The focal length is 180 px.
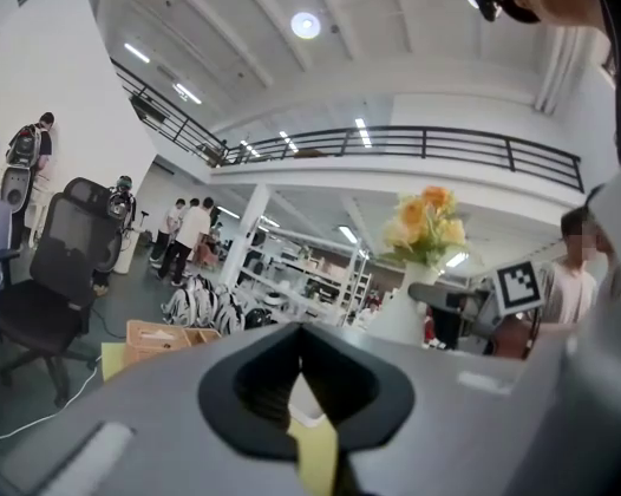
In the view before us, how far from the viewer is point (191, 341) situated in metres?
0.538

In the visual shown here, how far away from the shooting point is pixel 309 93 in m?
3.772

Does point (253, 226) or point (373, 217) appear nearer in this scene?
point (253, 226)

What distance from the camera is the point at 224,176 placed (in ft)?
13.219

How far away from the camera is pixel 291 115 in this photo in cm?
551.3

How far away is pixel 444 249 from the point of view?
25.5 centimetres

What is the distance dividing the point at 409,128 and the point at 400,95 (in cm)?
133.3

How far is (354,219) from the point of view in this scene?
3.813 metres

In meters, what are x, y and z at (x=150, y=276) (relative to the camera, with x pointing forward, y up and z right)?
(2.488, -0.566, -2.852)

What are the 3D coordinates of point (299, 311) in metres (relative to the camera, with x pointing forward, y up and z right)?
(2.561, -0.937, -0.158)

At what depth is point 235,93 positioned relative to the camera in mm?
4852

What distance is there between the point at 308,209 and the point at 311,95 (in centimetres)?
313.8

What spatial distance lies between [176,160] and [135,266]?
2.724m

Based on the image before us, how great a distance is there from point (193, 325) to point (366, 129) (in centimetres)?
405.5

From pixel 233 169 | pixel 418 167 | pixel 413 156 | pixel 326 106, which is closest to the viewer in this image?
pixel 418 167

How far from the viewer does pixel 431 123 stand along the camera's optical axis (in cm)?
240.5

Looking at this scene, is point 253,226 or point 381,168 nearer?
point 381,168

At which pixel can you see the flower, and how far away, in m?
(425,222), 0.239 m
